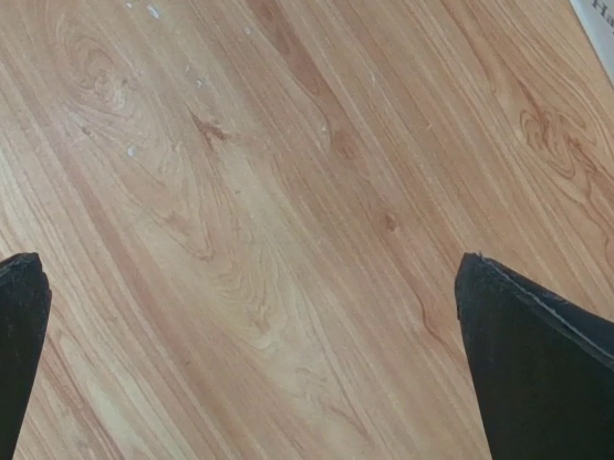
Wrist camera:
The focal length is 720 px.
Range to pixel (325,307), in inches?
I'd say 16 in.
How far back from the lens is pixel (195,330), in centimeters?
I'd say 39 cm.
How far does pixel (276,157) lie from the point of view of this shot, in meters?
That's 0.40 m.
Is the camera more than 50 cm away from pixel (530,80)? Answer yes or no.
No
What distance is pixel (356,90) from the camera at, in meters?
The camera is 0.40 m from pixel (356,90).
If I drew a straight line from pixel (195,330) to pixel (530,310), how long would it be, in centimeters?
About 30 cm apart.
